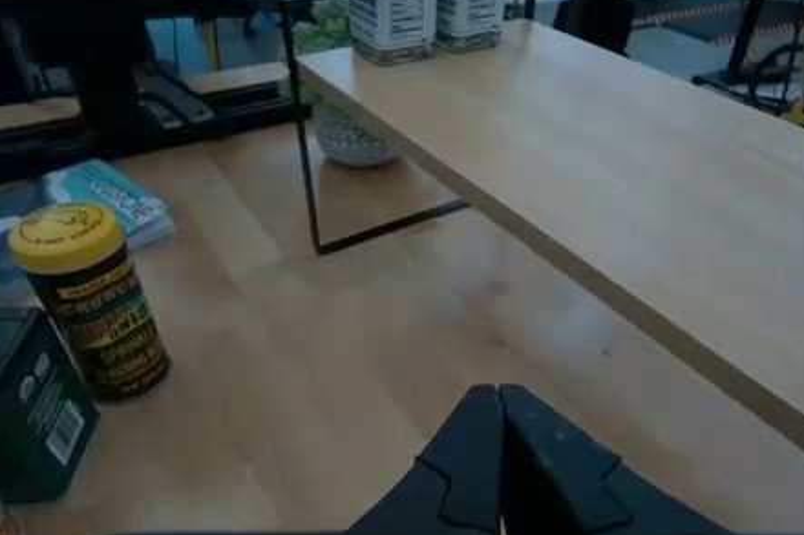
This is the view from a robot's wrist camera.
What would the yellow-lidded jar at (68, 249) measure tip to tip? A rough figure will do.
113 millimetres

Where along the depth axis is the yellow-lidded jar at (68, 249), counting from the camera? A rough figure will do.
278 millimetres

